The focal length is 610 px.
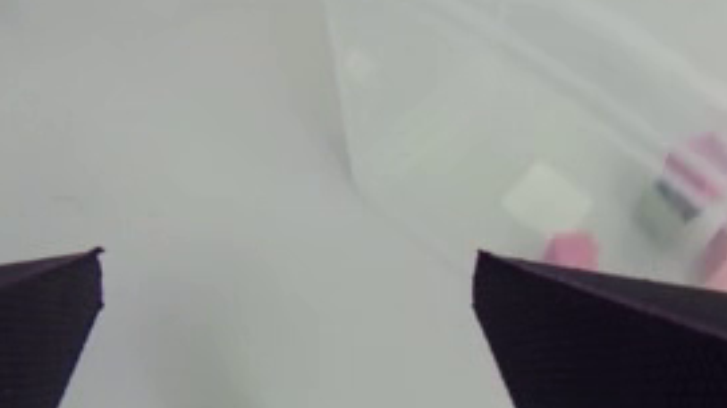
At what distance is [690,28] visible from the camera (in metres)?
0.409

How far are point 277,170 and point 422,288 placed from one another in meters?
0.102

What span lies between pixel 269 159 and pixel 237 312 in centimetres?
9.1

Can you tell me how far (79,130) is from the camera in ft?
1.107

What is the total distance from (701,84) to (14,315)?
141 millimetres

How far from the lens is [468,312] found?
0.285 m

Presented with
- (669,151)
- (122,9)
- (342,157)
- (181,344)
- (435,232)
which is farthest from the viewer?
(122,9)

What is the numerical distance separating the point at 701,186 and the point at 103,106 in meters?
0.328

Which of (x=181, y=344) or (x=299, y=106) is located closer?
(x=181, y=344)

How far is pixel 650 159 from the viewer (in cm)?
15.4

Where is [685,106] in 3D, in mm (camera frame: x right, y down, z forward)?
(77, -20, 129)

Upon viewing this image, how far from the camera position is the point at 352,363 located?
0.270 meters

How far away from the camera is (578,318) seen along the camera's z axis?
3.06 inches

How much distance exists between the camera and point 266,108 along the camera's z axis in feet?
1.155

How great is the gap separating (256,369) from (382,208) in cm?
10.3

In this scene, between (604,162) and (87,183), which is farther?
(87,183)

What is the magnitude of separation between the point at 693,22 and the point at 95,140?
43.7 centimetres

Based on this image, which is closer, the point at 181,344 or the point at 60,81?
the point at 181,344

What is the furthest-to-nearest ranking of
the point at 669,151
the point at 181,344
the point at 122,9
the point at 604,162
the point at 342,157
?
the point at 122,9 > the point at 342,157 > the point at 181,344 > the point at 604,162 > the point at 669,151

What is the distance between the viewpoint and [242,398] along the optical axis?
25.8 centimetres

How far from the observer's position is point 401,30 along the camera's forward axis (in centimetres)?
22.1

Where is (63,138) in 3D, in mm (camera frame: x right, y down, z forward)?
(-180, -36, 334)

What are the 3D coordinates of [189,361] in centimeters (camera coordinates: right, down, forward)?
(-7.8, 7.4, 26.6)
